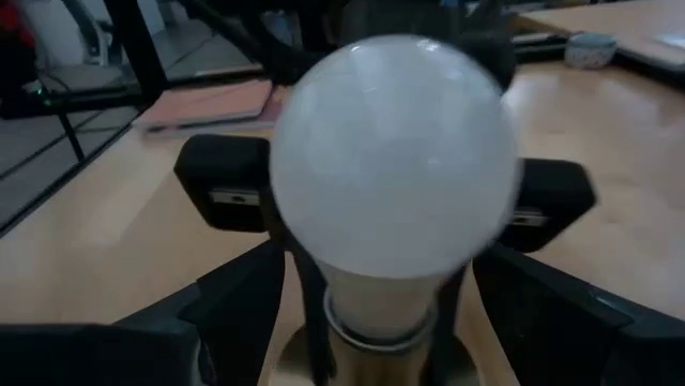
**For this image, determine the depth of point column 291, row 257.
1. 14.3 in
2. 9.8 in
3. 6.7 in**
2

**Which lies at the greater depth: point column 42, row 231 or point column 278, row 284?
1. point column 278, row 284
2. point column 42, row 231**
2

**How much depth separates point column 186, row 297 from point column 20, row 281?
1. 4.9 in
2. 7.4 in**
2

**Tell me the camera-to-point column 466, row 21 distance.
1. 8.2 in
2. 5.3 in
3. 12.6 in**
2

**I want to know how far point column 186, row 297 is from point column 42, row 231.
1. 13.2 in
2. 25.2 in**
1

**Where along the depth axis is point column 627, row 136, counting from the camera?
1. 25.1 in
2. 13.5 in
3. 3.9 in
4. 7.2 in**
2

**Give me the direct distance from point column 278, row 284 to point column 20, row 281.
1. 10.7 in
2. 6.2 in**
1

